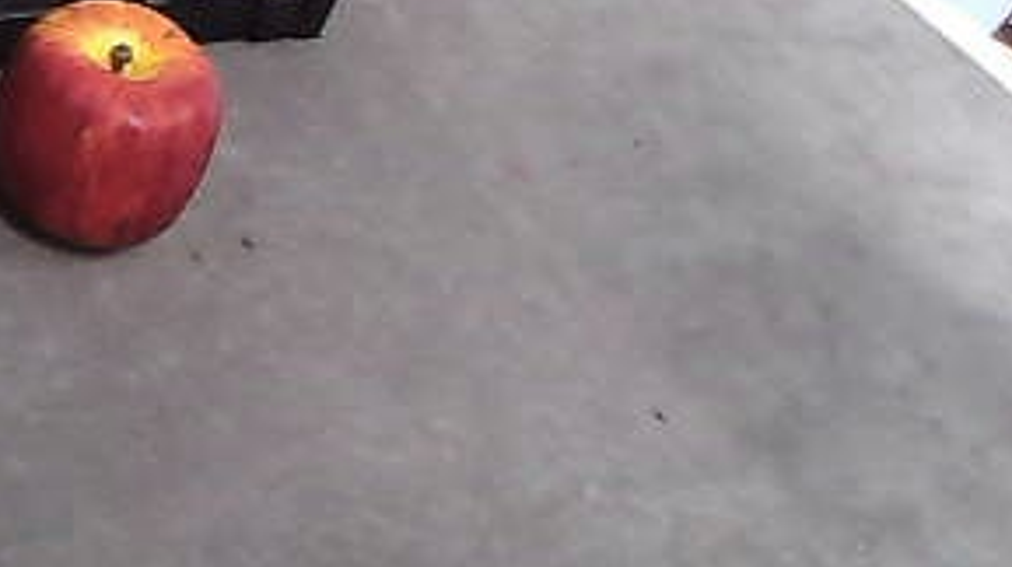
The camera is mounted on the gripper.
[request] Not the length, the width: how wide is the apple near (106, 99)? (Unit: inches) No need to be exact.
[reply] 3 inches
